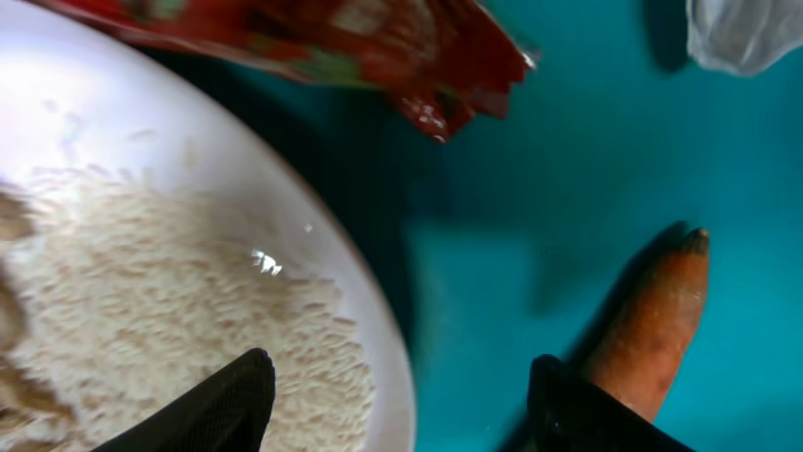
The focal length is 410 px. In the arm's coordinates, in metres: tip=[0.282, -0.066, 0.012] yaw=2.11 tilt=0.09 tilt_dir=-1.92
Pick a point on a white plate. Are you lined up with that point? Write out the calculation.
White plate: pixel (98, 111)
Going straight down, the gripper lands at: (402, 336)
Offset right in the picture ≈ -0.067 m
Offset up in the picture ≈ 0.058 m
Picture right, in the arm's axes = (cos(yaw), sin(yaw)) = (cos(2.11), sin(2.11)) = (-0.513, 0.858)
Picture up, in the arm's axes = (-sin(yaw), cos(yaw)) = (-0.858, -0.513)
Move = offset right * picture right + offset up * picture up = -0.067 * (-0.513, 0.858) + 0.058 * (-0.858, -0.513) = (-0.015, -0.087) m
New position = tip + move = (0.282, -0.066) + (-0.015, -0.087) = (0.267, -0.153) m
Length of the move = sqrt((-0.015)^2 + (-0.087)^2) = 0.088 m
Lined up (within 0.02 m)? 0.088 >= 0.02, so no
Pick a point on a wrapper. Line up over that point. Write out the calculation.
Wrapper: pixel (330, 30)
Going straight down, the gripper lands at: (402, 336)
Offset right in the picture ≈ -0.008 m
Offset up in the picture ≈ 0.071 m
Picture right, in the arm's axes = (cos(yaw), sin(yaw)) = (cos(2.11), sin(2.11)) = (-0.513, 0.858)
Picture up, in the arm's axes = (-sin(yaw), cos(yaw)) = (-0.858, -0.513)
Move = offset right * picture right + offset up * picture up = -0.008 * (-0.513, 0.858) + 0.071 * (-0.858, -0.513) = (-0.057, -0.043) m
New position = tip + move = (0.282, -0.066) + (-0.057, -0.043) = (0.225, -0.109) m
Length of the move = sqrt((-0.057)^2 + (-0.043)^2) = 0.071 m
Lined up to begin with (within 0.02 m)? 0.071 >= 0.02, so no
